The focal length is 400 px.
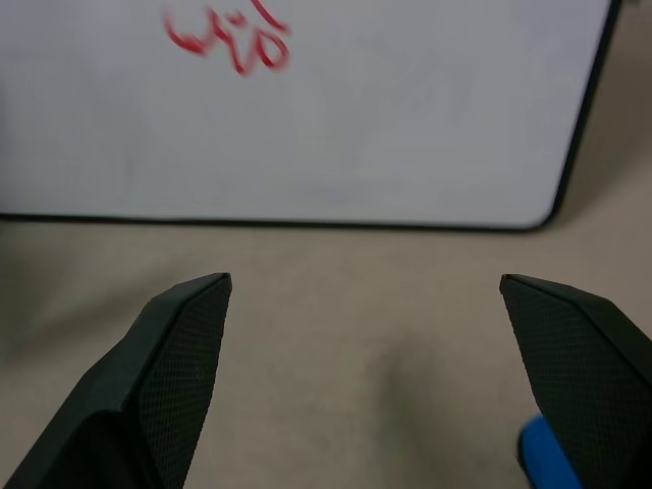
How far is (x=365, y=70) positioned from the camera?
0.15 meters

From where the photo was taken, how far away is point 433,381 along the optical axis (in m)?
0.14

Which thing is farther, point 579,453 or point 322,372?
point 322,372

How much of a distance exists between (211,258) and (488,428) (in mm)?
135

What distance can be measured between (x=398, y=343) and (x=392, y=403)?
2.4cm

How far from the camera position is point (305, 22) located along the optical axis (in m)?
0.14

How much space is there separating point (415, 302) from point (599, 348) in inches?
3.96

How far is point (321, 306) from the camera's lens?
172mm

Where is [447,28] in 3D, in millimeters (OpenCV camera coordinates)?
(44, -75, 137)

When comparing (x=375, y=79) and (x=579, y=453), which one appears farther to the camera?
(x=375, y=79)

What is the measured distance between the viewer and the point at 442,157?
0.534 ft

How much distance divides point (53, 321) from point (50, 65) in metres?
0.11

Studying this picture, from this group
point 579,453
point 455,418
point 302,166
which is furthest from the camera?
point 302,166

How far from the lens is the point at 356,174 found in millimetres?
173

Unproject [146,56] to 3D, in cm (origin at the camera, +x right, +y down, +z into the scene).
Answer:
(-6.9, -7.4, 15.7)

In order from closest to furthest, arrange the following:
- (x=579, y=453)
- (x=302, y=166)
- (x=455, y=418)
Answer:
(x=579, y=453) < (x=455, y=418) < (x=302, y=166)

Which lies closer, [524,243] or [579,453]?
[579,453]

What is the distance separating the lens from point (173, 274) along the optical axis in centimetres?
19.0

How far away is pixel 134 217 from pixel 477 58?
169 mm

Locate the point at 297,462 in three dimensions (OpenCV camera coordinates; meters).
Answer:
(-0.008, 0.072, 0.132)

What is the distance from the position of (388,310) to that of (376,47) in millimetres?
101

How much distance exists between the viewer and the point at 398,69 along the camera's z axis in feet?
0.48

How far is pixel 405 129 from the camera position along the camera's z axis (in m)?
0.16
